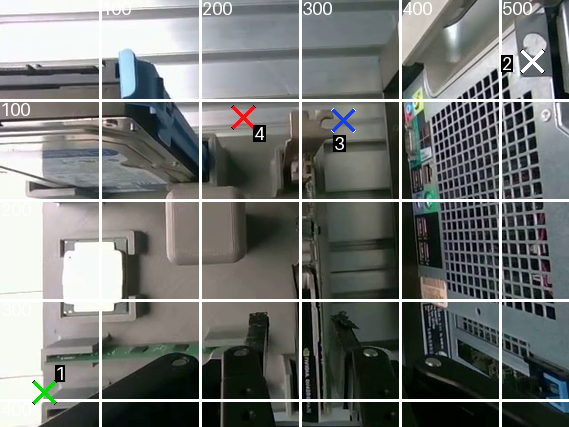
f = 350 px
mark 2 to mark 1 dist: 14 inches
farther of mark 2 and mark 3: Mark 3
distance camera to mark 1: 10 inches
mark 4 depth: 11 inches
